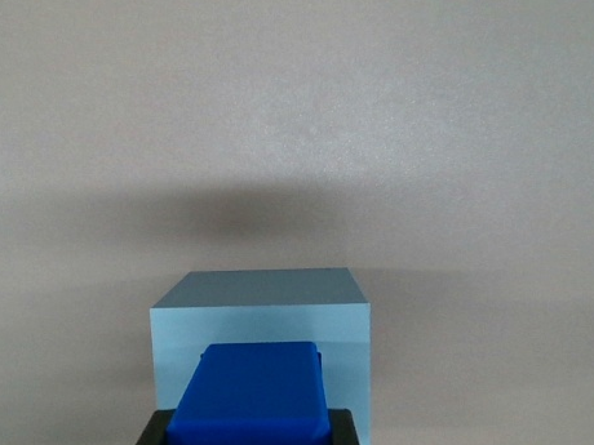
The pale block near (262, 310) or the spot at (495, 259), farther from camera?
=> The spot at (495, 259)
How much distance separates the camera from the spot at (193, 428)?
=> 0.127 m
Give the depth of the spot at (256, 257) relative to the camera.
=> 0.273 m
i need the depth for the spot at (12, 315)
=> 0.275 m
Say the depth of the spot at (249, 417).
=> 0.132 m
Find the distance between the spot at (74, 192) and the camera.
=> 0.270 m
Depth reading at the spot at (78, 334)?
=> 0.276 m
